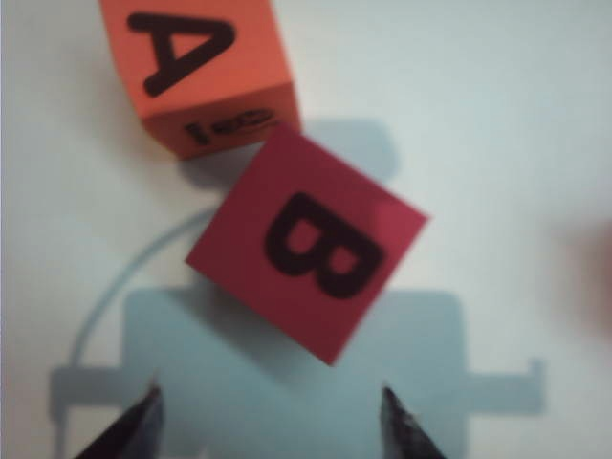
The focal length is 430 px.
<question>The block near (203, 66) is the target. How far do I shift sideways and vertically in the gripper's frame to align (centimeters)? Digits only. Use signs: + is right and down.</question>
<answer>(-2.4, -5.6)</answer>
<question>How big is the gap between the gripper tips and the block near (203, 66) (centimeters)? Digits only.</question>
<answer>9.2</answer>
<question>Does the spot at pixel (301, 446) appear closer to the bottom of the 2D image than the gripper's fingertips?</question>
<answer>yes</answer>
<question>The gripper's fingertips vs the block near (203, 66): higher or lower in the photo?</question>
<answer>lower</answer>
